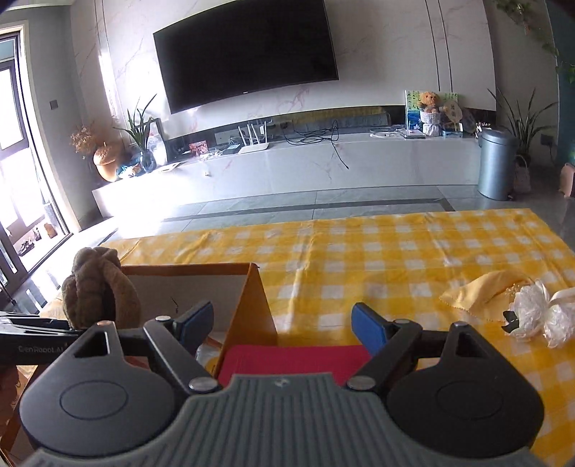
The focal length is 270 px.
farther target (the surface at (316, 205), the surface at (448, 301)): The surface at (316, 205)
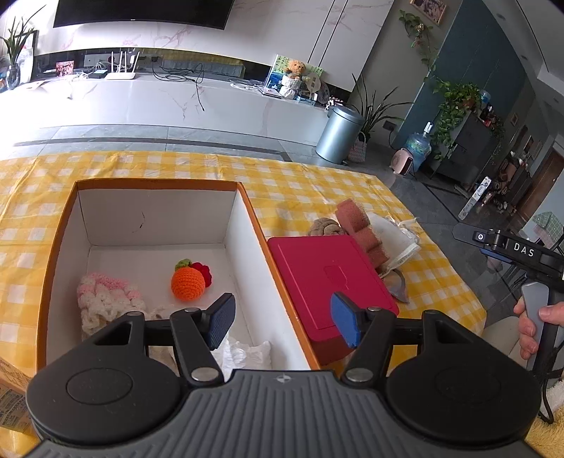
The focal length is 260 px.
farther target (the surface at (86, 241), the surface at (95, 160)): The surface at (95, 160)
